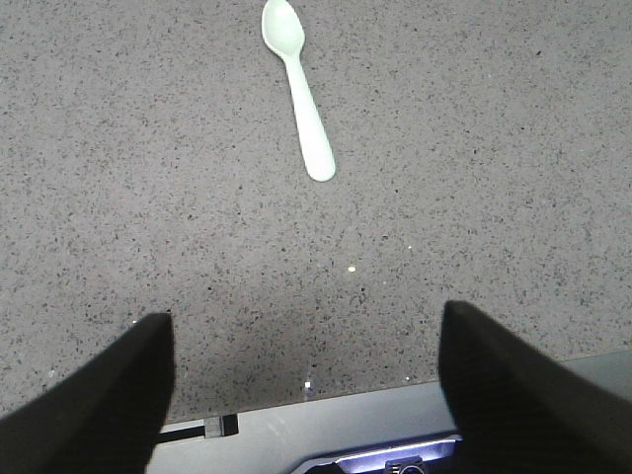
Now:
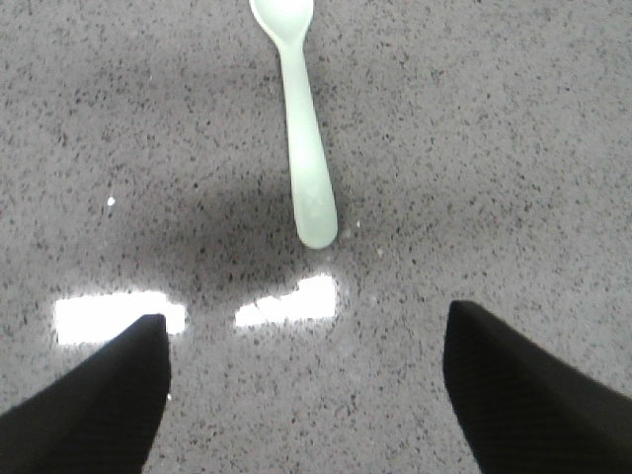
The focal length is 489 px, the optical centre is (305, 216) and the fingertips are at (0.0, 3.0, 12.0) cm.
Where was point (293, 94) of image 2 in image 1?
[296, 88]
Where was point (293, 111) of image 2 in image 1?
[297, 94]
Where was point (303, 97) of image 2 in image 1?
[303, 90]
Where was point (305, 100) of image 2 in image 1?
[305, 91]
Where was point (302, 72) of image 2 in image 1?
[301, 75]
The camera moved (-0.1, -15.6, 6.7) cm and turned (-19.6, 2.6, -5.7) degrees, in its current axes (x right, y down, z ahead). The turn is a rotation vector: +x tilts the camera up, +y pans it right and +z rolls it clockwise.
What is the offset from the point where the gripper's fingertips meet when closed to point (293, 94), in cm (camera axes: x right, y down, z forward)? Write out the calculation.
In image 1: (296, 88)
Lens distortion: small
With the camera's turn undone = (296, 88) rotated by (19.6, -2.6, 5.7) degrees = (294, -119)
Disparity in y = -119 - 94 = -213 px
Pixels from centre = -119 - 216 = -335 px
Depth = (focal length · move down - pixels from centre · move ahead) / disparity = (489 · (-15.6) - (-335) · 6.7) / (-213) = (-7628.4 - (-2244.5)) / (-213) = -5383.9 / (-213) = 25.3 cm
Right of the camera = (x - centre x) · depth / focal length = (293 - 305) · 25.3 / 489 = -0.6 cm
Down from the camera = (y - centre y) · depth / focal length = (94 - 216) · 25.3 / 489 = -6.3 cm
Offset = (right, down, depth) - fingertips = (-0.6, -6.3, 25.3) - (0.0, 3.0, 12.0) = (-0.6, -9.3, 13.3) cm
Between the fingers? no
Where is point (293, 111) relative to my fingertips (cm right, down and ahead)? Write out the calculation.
In image 1: (297, 94)
Lens distortion: small
With the camera's turn undone = (297, 94) rotated by (19.6, -2.6, 5.7) degrees = (295, -111)
Disparity in y = -111 - 111 = -222 px
Pixels from centre = -111 - 216 = -327 px
Depth = (focal length · move down - pixels from centre · move ahead) / disparity = (489 · (-15.6) - (-327) · 6.7) / (-222) = (-7628.4 - (-2190.9)) / (-222) = -5437.5 / (-222) = 24.5 cm
Right of the camera = (x - centre x) · depth / focal length = (293 - 305) · 24.5 / 489 = -0.6 cm
Down from the camera = (y - centre y) · depth / focal length = (111 - 216) · 24.5 / 489 = -5.3 cm
Offset = (right, down, depth) - fingertips = (-0.6, -5.3, 24.5) - (0.0, 3.0, 12.0) = (-0.6, -8.3, 12.5) cm
Between the fingers? no
